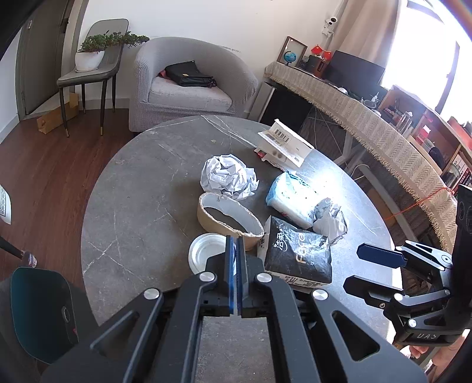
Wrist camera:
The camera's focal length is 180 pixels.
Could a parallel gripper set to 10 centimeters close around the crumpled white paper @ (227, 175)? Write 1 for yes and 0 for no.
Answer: 1
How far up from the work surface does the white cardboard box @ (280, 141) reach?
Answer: ~4.7 centimeters
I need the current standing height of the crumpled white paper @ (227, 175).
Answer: ~3.8 centimeters
